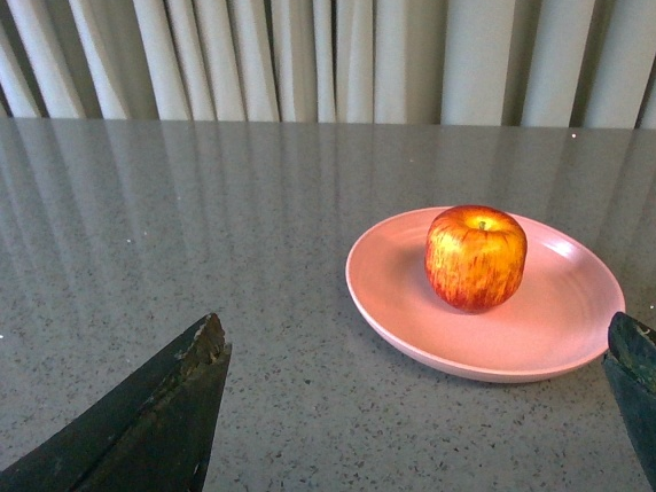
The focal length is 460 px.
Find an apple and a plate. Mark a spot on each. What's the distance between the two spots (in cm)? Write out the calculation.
Apple: at (475, 242), depth ≈ 29.5 cm
Plate: at (546, 332), depth ≈ 31.3 cm
Difference across the image ≈ 8.2 cm
Depth difference = 31.3 - 29.5 = 1.8 cm
Straight-line distance = sqrt(difference across the image^2 + depth difference^2) = sqrt(8.2^2 + 1.8^2) = 8.4 cm
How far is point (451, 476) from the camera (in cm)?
22.7
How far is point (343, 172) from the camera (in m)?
0.56
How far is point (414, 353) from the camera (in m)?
0.27
